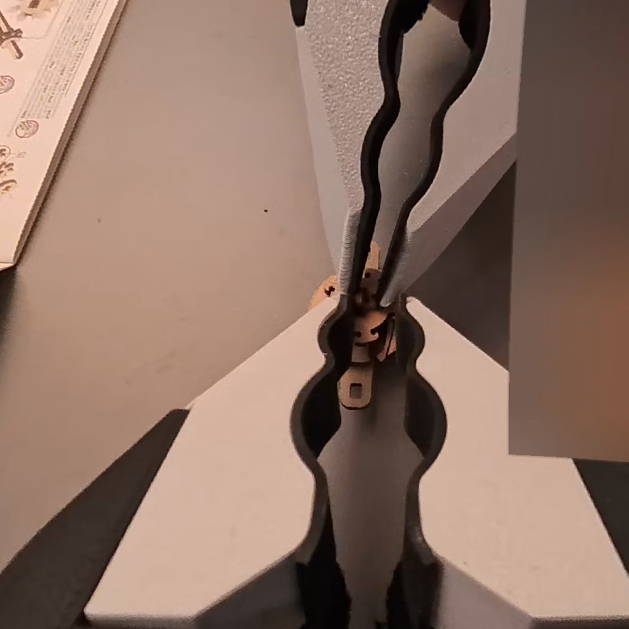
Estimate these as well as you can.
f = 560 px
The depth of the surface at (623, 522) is 7 centimeters.
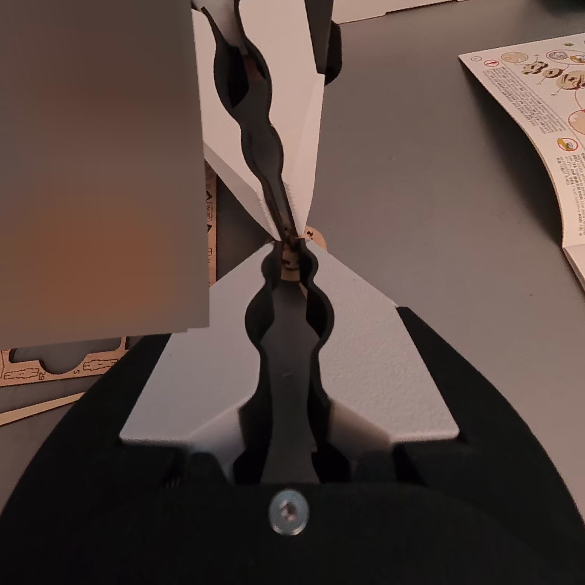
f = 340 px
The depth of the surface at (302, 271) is 13 centimeters.
